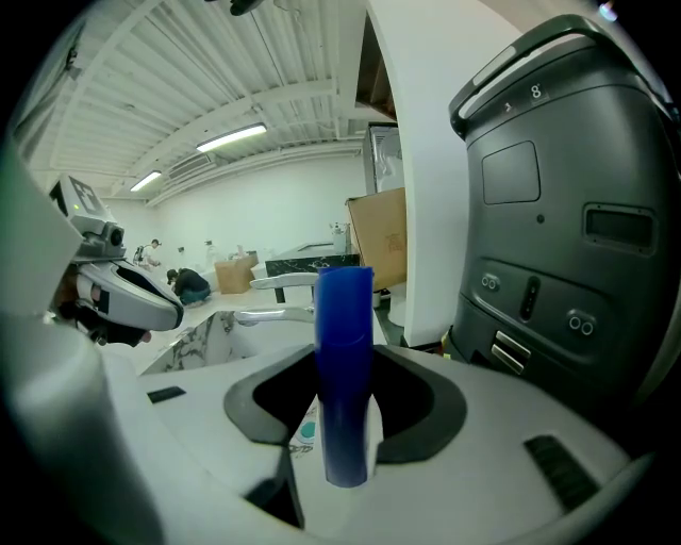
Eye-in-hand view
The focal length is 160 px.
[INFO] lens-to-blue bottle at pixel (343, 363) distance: 0.08 meters.
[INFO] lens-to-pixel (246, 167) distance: 2.83 meters.
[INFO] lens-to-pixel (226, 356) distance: 0.37 meters.
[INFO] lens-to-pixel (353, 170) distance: 3.12 meters.
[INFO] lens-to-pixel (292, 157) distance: 2.83 meters.
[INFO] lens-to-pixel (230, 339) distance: 0.40 meters.
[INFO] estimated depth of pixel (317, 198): 3.22 meters.
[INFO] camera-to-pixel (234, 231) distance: 3.25 meters.
